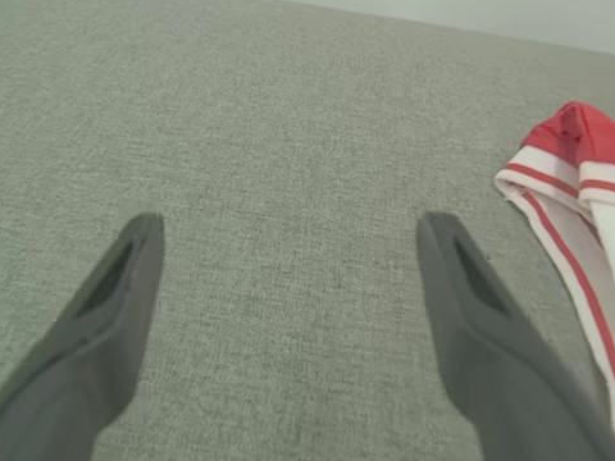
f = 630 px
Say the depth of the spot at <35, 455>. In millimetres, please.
around 66 mm
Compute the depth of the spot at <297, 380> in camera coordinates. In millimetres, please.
around 183 mm
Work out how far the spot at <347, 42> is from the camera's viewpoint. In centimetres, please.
around 36.4 cm
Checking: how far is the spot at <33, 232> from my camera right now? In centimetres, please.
around 21.0 cm
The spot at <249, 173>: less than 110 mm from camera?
no
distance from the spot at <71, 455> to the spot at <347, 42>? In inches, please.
around 12.8 in
